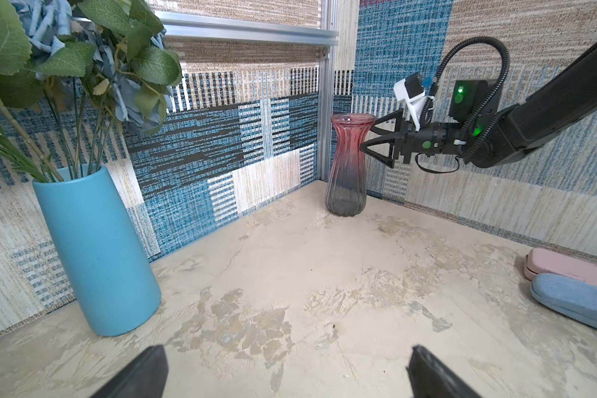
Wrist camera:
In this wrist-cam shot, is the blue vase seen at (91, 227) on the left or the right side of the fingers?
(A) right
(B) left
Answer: B
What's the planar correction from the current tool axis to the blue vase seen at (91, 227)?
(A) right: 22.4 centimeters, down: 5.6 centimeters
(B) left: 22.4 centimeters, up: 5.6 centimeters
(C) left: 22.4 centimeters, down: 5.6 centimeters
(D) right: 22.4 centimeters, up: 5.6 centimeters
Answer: C
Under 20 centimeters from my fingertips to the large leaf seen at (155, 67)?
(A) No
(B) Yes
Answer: A
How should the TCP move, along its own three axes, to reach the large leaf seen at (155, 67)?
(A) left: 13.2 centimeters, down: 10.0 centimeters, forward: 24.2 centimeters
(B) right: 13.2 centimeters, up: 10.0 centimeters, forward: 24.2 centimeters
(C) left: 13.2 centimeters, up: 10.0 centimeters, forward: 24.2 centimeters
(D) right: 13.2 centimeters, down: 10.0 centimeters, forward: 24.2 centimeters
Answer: C
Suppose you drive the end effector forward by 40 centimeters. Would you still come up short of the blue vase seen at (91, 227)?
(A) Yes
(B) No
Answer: B
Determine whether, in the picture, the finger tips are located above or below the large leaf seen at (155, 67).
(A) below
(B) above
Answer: A
